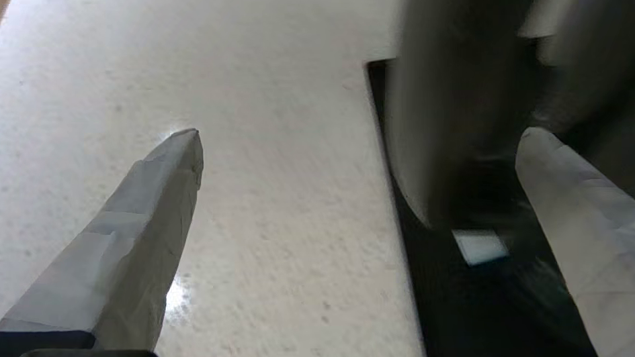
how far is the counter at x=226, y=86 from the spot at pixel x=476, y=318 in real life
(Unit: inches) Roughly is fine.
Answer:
10 inches.
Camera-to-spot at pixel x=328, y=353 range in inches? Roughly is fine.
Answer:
10 inches.
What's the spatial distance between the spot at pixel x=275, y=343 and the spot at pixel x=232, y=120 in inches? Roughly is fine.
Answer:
7 inches.
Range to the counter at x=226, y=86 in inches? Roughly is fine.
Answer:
14 inches.
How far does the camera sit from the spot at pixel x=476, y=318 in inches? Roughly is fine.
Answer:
9 inches.
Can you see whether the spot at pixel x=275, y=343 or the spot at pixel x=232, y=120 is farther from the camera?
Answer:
The spot at pixel x=232, y=120.
